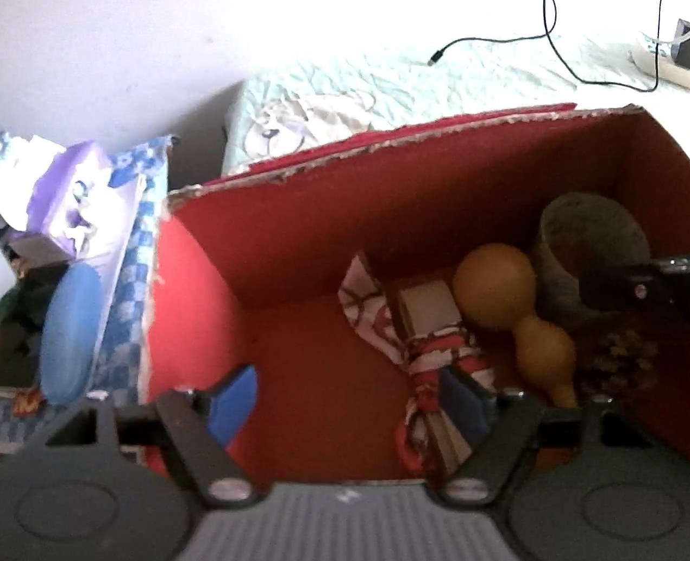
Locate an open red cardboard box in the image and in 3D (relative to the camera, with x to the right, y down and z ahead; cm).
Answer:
(207, 303), at (-8.1, 1.4, 22.8)

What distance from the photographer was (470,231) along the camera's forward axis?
0.26 metres

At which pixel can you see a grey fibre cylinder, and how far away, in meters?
[588, 232], 0.260 meters

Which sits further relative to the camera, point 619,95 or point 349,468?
point 619,95

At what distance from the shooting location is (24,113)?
18.58 inches

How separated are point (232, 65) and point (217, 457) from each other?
0.57 meters

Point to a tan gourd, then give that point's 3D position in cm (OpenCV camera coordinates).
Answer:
(493,287), at (8.6, 0.4, 22.3)

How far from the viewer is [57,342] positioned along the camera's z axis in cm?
30.1

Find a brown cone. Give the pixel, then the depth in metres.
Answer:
[621, 357], 0.196 metres

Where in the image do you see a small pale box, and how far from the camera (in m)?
[428, 306], 0.240 m

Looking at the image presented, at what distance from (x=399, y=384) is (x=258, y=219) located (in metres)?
0.14

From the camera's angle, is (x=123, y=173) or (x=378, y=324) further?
(x=123, y=173)

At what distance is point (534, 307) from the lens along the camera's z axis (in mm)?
225

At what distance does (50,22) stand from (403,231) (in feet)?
1.92

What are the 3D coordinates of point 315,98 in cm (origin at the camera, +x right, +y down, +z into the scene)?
(-3.6, -21.9, 44.9)

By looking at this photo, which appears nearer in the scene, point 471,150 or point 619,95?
point 471,150

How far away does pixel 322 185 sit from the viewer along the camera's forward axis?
207mm

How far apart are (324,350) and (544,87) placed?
401 mm

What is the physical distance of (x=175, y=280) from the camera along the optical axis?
0.627ft

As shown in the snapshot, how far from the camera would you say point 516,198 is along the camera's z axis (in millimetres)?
240

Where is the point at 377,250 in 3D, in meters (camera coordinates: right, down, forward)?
(0.022, -0.019, 0.264)

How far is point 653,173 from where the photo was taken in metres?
0.19

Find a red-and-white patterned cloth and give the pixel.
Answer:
[425,352]
